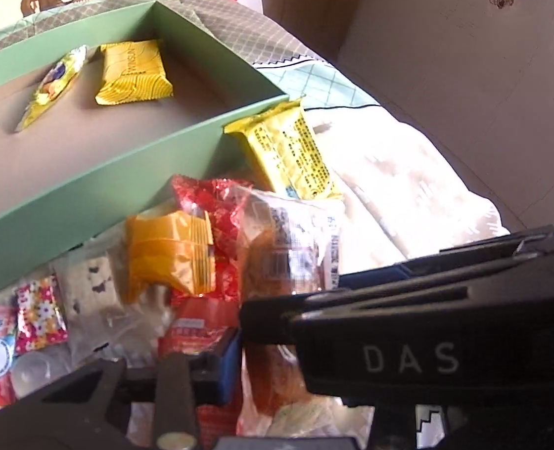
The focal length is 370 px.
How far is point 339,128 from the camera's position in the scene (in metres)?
0.32

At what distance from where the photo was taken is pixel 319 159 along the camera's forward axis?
26.3 centimetres

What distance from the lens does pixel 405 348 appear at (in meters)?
0.07

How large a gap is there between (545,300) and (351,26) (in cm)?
151.3

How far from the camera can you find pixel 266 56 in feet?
1.34

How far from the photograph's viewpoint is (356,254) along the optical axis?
26.2 centimetres

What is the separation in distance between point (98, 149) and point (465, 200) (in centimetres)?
33.8

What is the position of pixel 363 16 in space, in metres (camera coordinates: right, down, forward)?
(0.329, -0.818, 1.240)

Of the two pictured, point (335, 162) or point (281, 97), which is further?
point (335, 162)

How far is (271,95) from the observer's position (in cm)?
27.3

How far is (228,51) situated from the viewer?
29.4cm

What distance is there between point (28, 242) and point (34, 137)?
0.14 metres

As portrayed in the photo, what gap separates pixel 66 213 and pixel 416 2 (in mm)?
1314

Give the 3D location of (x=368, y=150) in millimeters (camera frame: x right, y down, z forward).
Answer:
(87, -72, 339)

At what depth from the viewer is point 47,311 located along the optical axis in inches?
7.39

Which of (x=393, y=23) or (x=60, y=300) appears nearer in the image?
(x=60, y=300)

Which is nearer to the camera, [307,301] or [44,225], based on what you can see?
[307,301]
